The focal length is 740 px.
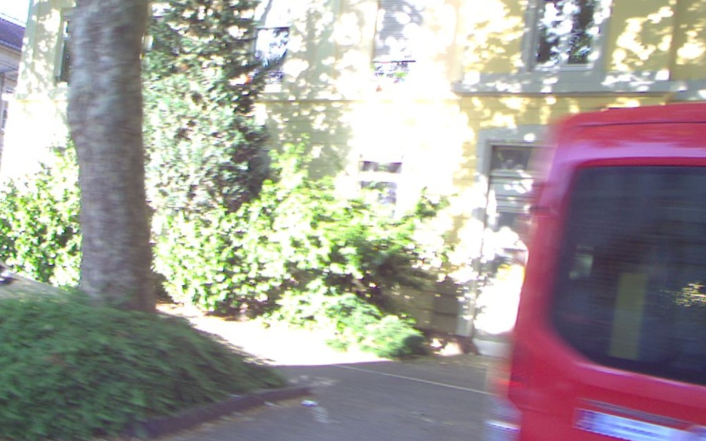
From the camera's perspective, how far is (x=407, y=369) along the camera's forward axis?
12449 millimetres

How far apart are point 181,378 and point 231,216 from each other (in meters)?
8.80

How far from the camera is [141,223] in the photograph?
7.30m

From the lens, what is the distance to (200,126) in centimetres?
1460

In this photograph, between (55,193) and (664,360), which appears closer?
(664,360)

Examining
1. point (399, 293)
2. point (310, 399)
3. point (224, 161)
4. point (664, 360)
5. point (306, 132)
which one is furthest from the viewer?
point (306, 132)

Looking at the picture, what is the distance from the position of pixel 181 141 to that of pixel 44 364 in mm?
11520

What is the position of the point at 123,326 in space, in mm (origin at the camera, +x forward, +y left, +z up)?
(6736, 2168, -957)

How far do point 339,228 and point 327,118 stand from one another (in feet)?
18.0

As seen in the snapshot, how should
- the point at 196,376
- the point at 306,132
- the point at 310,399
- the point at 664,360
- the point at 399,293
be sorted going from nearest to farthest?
the point at 664,360 → the point at 196,376 → the point at 310,399 → the point at 399,293 → the point at 306,132

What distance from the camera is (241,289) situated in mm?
15168

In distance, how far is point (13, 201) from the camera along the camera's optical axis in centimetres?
1659

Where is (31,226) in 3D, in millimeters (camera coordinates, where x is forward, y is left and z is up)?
(15985, 7244, -93)

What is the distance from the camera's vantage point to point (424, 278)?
1631 centimetres

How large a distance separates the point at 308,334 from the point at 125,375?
27.8 ft

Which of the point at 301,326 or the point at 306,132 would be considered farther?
the point at 306,132

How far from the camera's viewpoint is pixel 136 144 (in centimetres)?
735

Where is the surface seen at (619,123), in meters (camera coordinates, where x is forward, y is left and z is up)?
(3.38, -1.12, 0.39)

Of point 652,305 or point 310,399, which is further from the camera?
point 310,399

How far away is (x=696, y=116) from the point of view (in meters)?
3.26

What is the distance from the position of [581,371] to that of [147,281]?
5129 mm

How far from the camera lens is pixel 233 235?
15.0 m

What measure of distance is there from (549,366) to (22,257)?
15707 millimetres
